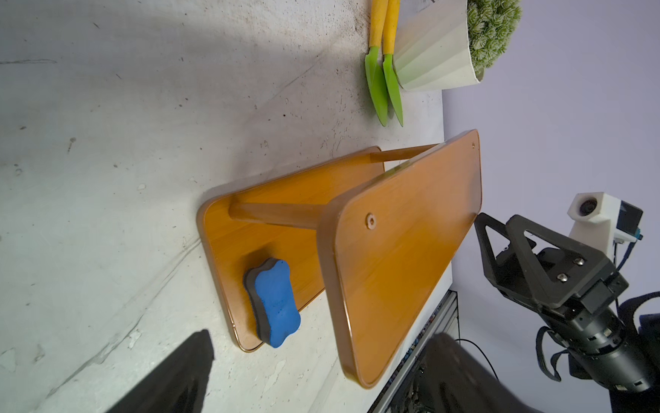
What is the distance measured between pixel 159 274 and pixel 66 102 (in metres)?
0.116

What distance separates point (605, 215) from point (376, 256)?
11.77 inches

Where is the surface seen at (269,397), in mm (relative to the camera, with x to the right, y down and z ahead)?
(-62, 182, 260)

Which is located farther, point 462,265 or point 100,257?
point 462,265

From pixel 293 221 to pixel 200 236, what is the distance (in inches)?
3.89

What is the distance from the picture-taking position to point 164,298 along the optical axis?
186 millimetres

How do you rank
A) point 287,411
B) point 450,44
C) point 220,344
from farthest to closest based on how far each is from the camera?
point 450,44, point 287,411, point 220,344

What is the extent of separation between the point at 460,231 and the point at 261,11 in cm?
29.0

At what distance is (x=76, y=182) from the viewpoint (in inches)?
5.89

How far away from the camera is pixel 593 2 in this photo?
48.9 cm

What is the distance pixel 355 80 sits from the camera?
0.368m

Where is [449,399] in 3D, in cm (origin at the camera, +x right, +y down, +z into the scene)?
(3.9, 5.9, 8.4)

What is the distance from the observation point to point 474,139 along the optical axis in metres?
0.300

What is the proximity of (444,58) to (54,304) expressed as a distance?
0.494 m

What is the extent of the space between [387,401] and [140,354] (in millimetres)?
416

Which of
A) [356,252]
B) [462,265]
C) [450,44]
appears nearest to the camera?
[356,252]

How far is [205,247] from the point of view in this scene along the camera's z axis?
8.08 inches

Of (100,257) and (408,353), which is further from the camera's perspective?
(408,353)

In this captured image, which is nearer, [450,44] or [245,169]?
[245,169]

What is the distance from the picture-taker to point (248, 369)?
0.240 meters

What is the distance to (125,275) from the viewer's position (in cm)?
16.8

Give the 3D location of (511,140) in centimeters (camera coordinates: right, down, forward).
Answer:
(42.5, -14.5, 60.5)

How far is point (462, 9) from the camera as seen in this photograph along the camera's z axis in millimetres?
354
